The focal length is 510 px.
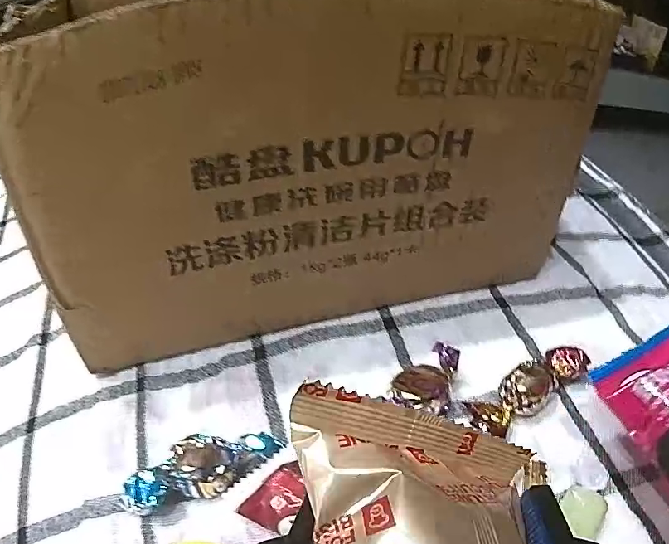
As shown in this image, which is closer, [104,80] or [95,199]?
[104,80]

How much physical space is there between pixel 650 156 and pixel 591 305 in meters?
2.424

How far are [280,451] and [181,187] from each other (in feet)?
0.321

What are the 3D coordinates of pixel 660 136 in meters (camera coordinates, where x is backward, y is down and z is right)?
(-2.355, -0.845, 1.740)

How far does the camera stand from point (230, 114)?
15.8 cm

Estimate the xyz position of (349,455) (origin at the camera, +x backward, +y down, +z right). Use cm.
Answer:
(-9.3, 3.5, 0.2)

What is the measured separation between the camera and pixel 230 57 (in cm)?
14.5

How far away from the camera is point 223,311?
0.704 ft

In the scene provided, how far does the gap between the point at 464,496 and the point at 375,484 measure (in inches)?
0.75

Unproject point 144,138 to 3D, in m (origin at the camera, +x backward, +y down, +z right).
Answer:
(-0.153, -0.045, -0.062)

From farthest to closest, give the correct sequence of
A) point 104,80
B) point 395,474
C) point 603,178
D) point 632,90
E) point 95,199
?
1. point 632,90
2. point 603,178
3. point 95,199
4. point 104,80
5. point 395,474

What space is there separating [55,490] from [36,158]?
0.126m

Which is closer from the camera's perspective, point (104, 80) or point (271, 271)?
point (104, 80)

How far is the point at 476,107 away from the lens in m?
0.178

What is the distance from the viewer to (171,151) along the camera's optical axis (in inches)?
6.28

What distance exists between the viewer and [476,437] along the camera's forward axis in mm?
104

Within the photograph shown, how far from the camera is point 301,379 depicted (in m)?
0.214

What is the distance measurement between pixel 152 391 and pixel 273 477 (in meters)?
0.079

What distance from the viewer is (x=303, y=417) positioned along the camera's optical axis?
99mm

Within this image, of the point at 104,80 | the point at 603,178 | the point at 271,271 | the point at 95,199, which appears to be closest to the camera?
the point at 104,80

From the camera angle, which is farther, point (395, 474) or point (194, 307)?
point (194, 307)

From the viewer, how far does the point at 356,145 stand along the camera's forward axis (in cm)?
17.8

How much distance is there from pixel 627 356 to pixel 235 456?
146 millimetres
